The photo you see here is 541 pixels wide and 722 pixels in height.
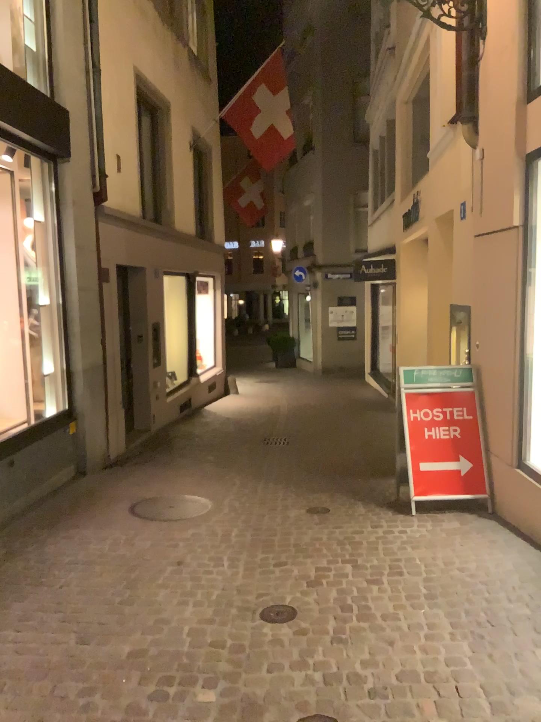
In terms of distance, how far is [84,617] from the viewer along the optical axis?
10.6 ft

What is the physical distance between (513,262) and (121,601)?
11.2 feet

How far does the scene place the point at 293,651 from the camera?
113 inches

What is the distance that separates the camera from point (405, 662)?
2734mm

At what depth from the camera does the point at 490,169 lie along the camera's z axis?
4.37 m

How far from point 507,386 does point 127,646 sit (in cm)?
313

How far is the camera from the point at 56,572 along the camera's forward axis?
149 inches

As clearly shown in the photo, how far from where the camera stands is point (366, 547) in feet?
13.4

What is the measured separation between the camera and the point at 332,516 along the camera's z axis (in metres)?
4.75

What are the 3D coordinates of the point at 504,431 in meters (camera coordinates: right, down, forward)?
(1.76, 0.59, 4.52)

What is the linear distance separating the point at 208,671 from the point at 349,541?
1.68 m

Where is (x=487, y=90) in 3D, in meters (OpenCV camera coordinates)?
(1.55, -1.86, 4.29)

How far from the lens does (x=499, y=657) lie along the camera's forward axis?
2738mm

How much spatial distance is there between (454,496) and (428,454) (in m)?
0.39

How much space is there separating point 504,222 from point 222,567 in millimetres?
3064

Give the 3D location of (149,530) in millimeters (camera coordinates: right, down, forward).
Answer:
(-897, 1324, 4520)

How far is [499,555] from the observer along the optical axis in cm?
382
